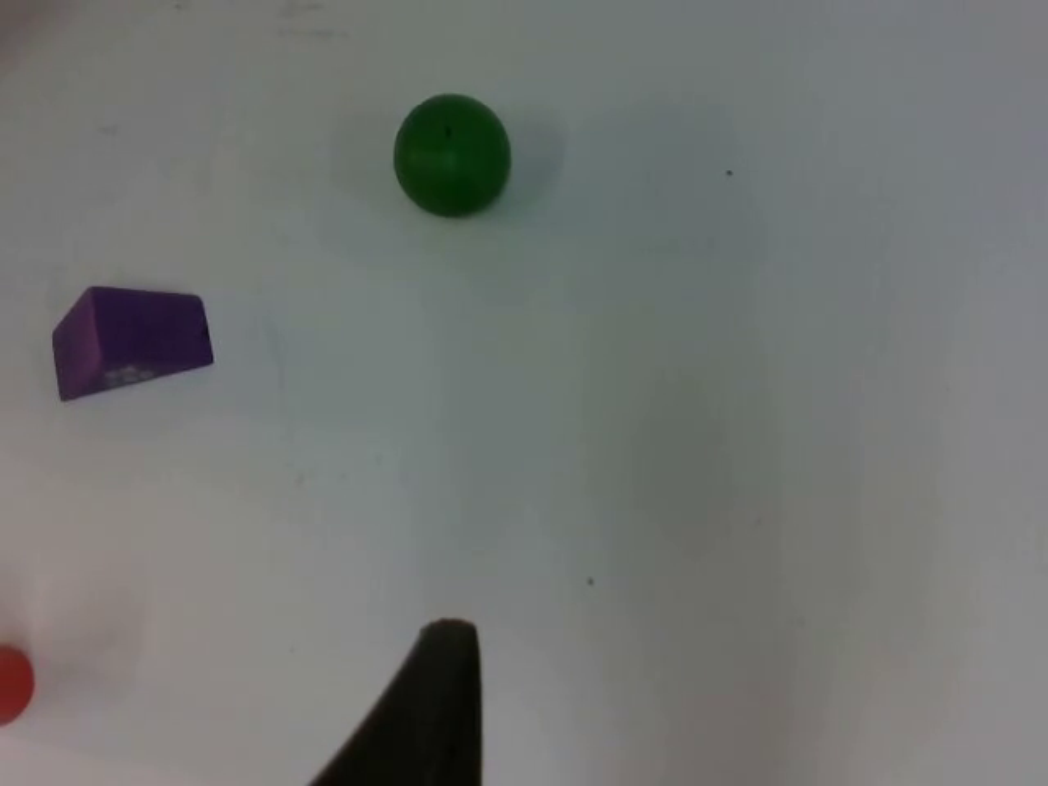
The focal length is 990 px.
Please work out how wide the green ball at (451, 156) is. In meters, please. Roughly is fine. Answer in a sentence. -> The width of the green ball at (451, 156) is 0.04 m.
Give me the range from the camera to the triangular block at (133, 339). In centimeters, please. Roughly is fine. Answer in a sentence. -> The camera is separated from the triangular block at (133, 339) by 36 cm.
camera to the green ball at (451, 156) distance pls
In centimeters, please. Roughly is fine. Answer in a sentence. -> The green ball at (451, 156) sits 36 cm from the camera.
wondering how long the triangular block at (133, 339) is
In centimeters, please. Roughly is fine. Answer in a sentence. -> A ruler laid along the triangular block at (133, 339) would read about 6 cm.
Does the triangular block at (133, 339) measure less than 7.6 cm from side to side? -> yep
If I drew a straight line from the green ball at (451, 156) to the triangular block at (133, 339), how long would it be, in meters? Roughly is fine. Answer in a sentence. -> The actual distance between the green ball at (451, 156) and the triangular block at (133, 339) is close to 0.13 m.
